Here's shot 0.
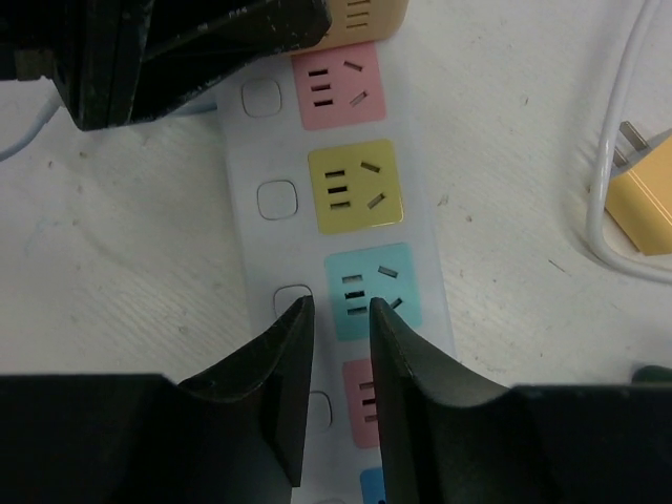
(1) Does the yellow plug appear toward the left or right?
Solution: Right
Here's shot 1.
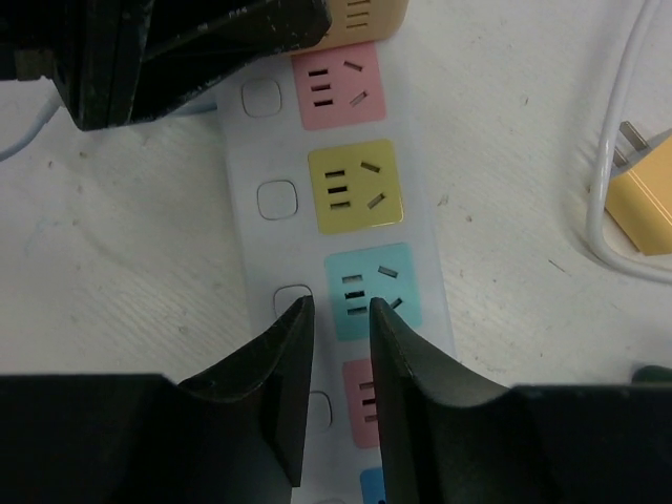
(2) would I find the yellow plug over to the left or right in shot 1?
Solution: Right
